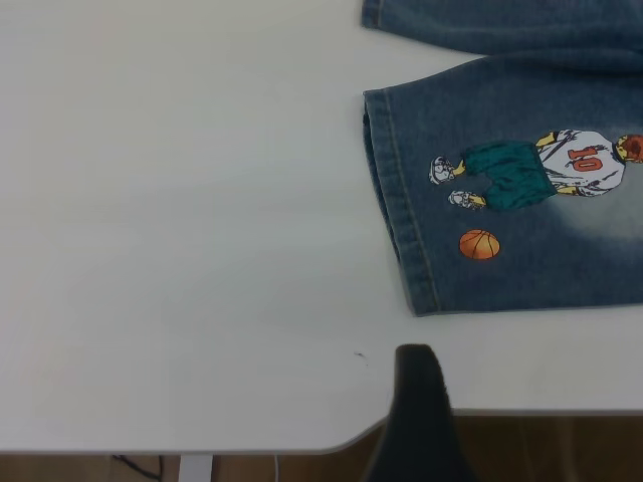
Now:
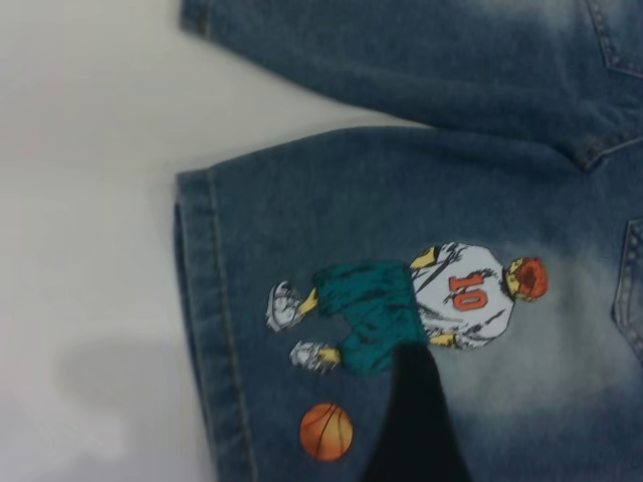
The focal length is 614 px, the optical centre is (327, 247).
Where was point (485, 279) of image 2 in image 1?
[599, 151]
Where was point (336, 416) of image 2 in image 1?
[486, 236]
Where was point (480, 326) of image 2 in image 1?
[598, 181]
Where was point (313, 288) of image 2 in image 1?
[461, 160]
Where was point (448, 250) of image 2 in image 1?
[565, 133]
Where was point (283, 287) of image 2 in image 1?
[440, 159]
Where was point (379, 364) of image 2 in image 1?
[517, 203]
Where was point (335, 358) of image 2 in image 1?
[482, 203]
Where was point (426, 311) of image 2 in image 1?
[552, 173]
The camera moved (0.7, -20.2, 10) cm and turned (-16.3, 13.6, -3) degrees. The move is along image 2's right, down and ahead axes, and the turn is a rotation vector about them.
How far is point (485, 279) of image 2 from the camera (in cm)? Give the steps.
Match in image 1: (599, 151)
Lens distortion: small
Without the rotation = (599, 151) rotated by (16.3, -13.6, 3) degrees = (462, -16)
Disparity in y = -16 − 279 = -295 px
Pixels from centre = -16 − 247 = -263 px
Depth = (focal length × move down − pixels from centre × move ahead) / disparity = (614 × (-20.2) − (-263) × 10) / (-295) = (-12402.8 − (-2630)) / (-295) = -9772.8 / (-295) = 33.1 cm
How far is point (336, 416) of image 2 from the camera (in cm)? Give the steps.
Match in image 1: (486, 236)
Lens distortion: small
Without the rotation = (486, 236) rotated by (16.3, -13.6, 3) degrees = (345, 63)
Disparity in y = 63 − 416 = -353 px
Pixels from centre = 63 − 247 = -184 px
Depth = (focal length × move down − pixels from centre × move ahead) / disparity = (614 × (-20.2) − (-184) × 10) / (-353) = (-12402.8 − (-1840)) / (-353) = -10562.8 / (-353) = 29.9 cm
